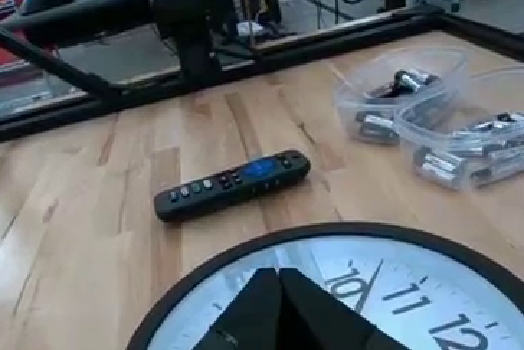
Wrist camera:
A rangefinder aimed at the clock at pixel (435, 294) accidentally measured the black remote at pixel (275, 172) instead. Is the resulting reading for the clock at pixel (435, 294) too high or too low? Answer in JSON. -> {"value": "too high"}
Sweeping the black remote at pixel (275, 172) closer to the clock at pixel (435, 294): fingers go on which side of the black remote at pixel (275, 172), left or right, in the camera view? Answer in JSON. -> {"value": "left"}
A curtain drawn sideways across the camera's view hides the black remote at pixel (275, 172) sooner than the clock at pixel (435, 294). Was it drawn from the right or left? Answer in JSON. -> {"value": "left"}
